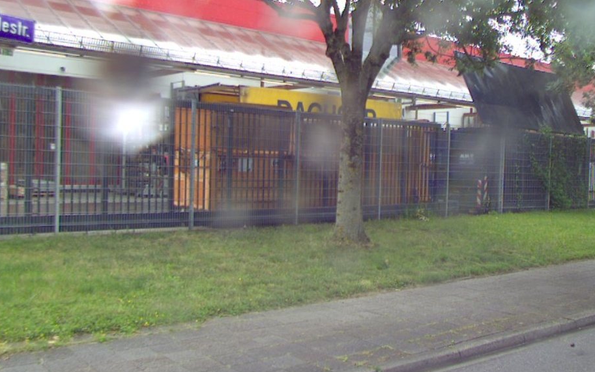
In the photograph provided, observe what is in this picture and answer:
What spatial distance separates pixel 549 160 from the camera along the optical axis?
20.1 metres

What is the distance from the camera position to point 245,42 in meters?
27.4

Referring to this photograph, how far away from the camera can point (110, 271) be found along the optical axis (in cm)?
826

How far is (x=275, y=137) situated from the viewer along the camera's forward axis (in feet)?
46.1

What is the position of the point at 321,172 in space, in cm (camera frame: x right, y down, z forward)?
(58, -30, 1532)

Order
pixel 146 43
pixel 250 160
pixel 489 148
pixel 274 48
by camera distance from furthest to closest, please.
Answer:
pixel 274 48 → pixel 146 43 → pixel 489 148 → pixel 250 160

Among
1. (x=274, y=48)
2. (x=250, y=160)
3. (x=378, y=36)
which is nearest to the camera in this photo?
(x=378, y=36)

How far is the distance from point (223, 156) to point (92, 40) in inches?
371

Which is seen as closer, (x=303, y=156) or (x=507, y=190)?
(x=303, y=156)

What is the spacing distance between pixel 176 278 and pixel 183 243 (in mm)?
2546

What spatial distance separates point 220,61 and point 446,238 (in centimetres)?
1334

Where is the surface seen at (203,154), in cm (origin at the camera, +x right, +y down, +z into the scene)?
(-201, -67, 1399)

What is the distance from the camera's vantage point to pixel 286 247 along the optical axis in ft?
34.8

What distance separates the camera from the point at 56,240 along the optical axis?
9901 mm

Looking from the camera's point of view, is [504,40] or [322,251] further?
[504,40]

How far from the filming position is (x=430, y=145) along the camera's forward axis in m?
17.0

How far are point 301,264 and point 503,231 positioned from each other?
653cm

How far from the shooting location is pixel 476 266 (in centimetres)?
997

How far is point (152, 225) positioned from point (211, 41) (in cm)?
1874

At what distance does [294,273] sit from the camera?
338 inches

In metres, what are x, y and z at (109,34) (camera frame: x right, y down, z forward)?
(-7.52, -5.85, 26.04)

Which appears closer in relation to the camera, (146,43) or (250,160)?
(250,160)

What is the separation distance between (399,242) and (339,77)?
3.16 m
